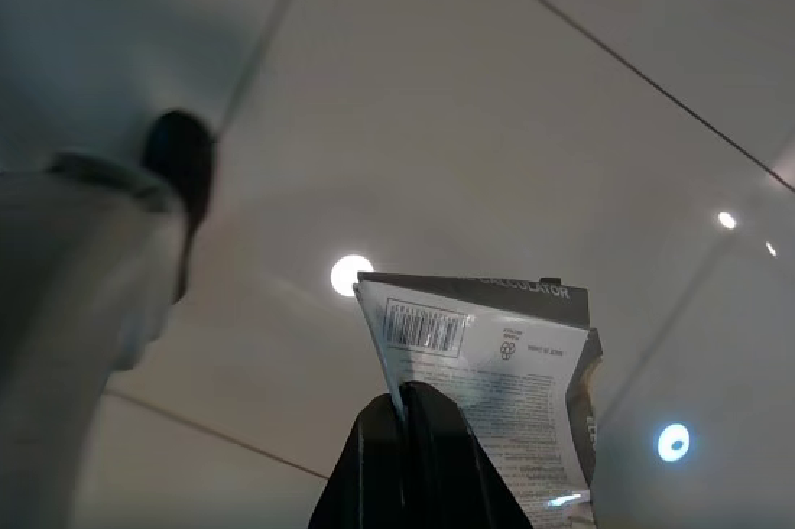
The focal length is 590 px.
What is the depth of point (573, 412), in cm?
15.7
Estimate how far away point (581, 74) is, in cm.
68.5
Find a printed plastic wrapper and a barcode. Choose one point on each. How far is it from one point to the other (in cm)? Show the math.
Printed plastic wrapper: pixel (512, 349), depth ≈ 14.8 cm
Barcode: pixel (415, 327), depth ≈ 13.5 cm
Gap across the image ≈ 2.7 cm
Depth gap = 14.8 - 13.5 = 1.3 cm
Distance = √(gap across the image² + depth gap²) = √(2.7² + 1.3²) = 3.0 cm
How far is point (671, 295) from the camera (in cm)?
79.1
